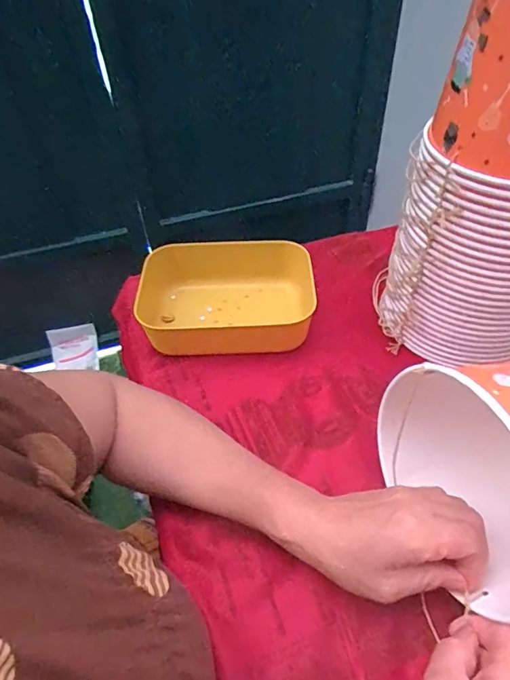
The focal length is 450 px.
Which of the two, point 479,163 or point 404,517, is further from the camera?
point 479,163

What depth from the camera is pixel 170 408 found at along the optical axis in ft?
1.286

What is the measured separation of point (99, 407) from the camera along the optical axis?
372mm

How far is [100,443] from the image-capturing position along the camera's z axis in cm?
36.0

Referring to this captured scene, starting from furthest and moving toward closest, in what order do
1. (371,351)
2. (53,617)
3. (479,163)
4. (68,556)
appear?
(371,351)
(479,163)
(68,556)
(53,617)

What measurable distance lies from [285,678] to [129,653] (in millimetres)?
135

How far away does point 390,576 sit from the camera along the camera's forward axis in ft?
0.957

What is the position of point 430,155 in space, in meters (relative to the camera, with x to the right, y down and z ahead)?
(0.147, -0.155, 0.376)

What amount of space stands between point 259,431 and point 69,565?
0.231m

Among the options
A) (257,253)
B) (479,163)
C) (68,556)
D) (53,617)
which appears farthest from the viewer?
(257,253)

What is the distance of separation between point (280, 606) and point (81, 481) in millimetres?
172

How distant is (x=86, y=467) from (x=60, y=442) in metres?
0.030

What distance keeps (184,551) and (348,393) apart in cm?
21.6

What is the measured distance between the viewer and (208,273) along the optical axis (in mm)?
564

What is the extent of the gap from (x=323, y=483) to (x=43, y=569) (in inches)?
9.64

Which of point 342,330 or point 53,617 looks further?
point 342,330

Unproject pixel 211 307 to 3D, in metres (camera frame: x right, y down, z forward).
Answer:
(-0.053, -0.040, 0.555)

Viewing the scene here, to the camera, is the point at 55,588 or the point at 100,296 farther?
the point at 100,296

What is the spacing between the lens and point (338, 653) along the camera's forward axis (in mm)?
310

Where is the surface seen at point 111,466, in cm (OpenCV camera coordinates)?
(-11.7, 10.3, 36.6)

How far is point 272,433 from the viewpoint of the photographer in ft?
1.420

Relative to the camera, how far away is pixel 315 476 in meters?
0.400

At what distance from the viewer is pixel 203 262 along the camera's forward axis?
557 millimetres
